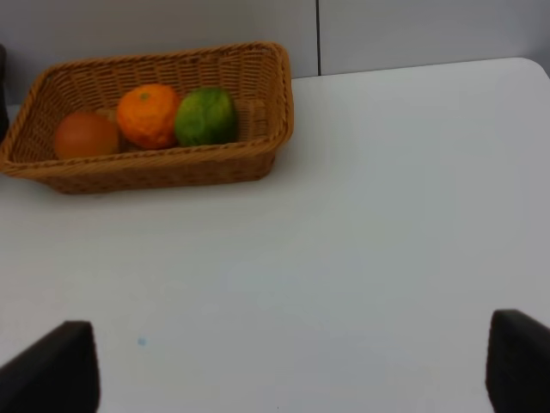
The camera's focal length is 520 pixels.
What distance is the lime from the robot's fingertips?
0.42 metres
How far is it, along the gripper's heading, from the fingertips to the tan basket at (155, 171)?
0.39 metres
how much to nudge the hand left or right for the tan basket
Left by 0.12 metres
